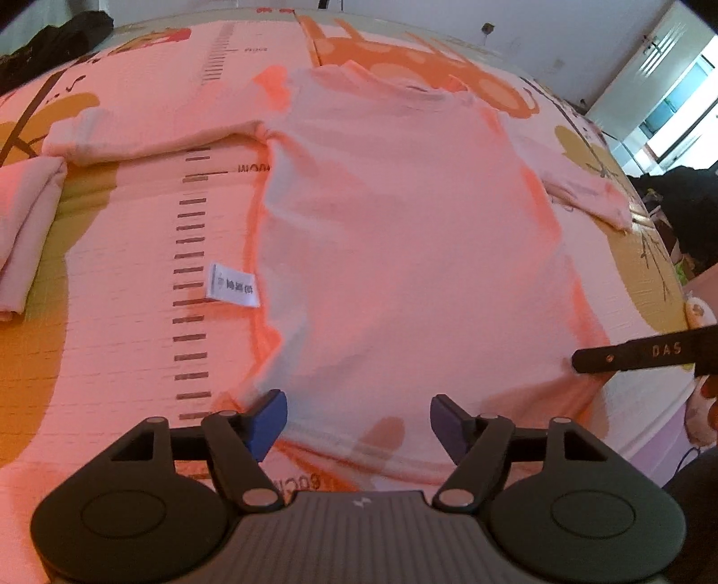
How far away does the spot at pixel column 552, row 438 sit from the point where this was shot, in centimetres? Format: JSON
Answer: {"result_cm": 7.7}
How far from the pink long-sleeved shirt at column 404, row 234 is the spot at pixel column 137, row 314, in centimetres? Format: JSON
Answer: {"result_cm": 18.2}
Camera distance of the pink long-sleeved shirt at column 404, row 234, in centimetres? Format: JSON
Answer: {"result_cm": 23.0}
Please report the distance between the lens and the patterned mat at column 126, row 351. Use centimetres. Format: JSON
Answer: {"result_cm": 15.7}
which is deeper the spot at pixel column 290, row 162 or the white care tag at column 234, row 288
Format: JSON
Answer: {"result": "spot at pixel column 290, row 162"}
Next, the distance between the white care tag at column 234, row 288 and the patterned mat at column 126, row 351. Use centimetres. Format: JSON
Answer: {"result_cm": 7.5}
